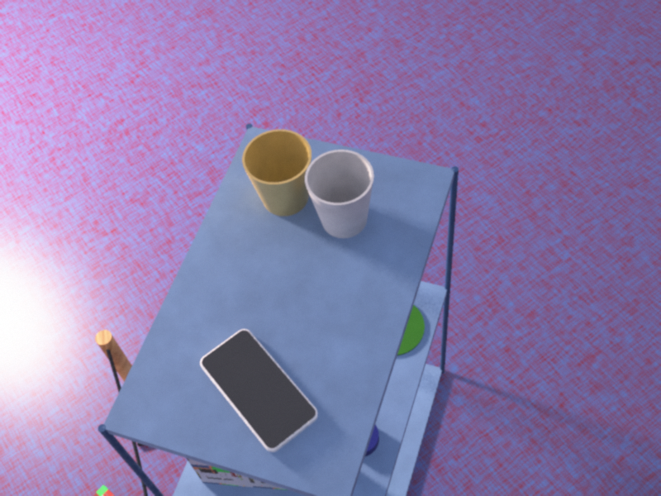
Depth of the cup near (278, 165) from the viewer? Measure in feet.
Answer: It's about 3.7ft away.
Tell me the distance from the camera to the point at (432, 377). Measure in feet.
Answer: Estimated at 5.5ft.
which one is more distant the point at (161, 126) or the phone near (259, 390)
Answer: The point at (161, 126).
Please report the distance between the lens and the point at (318, 425). Measure in feet.
Answer: That's 3.2ft.
Depth-wise, the point at (390, 199) or the point at (149, 195): which comes first?
Answer: The point at (390, 199) is nearer.
Estimate the real-world distance between the cup near (278, 165) and the phone near (259, 390). Measure in feet.
Answer: Close to 1.0ft.
Camera distance of the point at (107, 491)? Measure in feet.
Answer: 5.2ft from the camera.
Estimate the camera's range to the point at (99, 493). Measure in feet.
Answer: It's 5.2ft away.
